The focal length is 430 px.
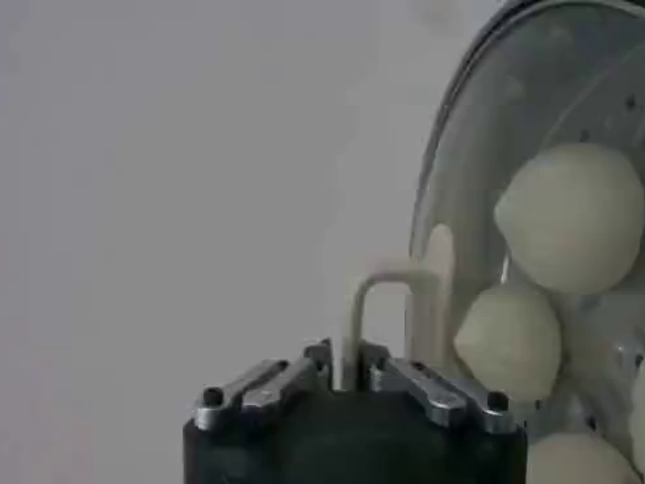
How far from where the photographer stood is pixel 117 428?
21.94 inches

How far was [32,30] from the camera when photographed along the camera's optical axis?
1.637 feet

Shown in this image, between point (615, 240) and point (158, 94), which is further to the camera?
point (158, 94)

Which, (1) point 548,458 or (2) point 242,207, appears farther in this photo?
(2) point 242,207

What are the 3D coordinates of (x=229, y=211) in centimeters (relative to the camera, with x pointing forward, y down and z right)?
(53.8, -3.8, -11.6)

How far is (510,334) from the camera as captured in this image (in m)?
0.25

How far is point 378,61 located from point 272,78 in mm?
131

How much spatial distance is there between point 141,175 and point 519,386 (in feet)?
1.53

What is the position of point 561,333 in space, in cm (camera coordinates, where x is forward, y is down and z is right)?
(24.3, 5.1, 13.4)

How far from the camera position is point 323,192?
53.8 centimetres

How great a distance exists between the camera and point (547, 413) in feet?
0.83

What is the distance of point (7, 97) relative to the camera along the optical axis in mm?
503

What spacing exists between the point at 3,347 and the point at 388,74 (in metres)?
0.59

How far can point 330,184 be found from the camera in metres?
0.54

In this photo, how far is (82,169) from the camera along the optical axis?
520 mm

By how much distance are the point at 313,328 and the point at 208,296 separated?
139mm

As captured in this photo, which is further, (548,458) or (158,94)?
(158,94)

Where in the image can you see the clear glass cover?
(560, 107)
